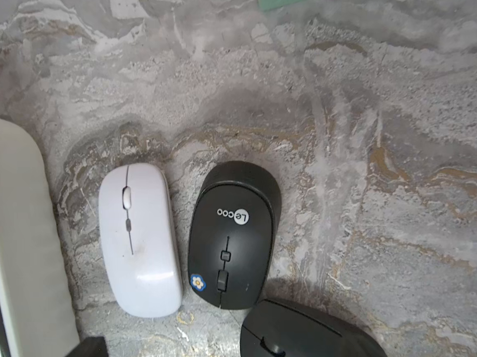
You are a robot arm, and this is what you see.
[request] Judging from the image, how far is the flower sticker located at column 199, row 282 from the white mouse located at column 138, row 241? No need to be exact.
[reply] Measured in 3D, the distance from the flower sticker to the white mouse is 52 mm.
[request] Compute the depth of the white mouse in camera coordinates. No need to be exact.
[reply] Seen from the camera, the white mouse lies at a depth of 199 mm.
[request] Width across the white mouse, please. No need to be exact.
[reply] For the white mouse, the width is 57 mm.
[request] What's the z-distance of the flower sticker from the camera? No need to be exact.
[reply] The z-distance from the camera to the flower sticker is 200 mm.
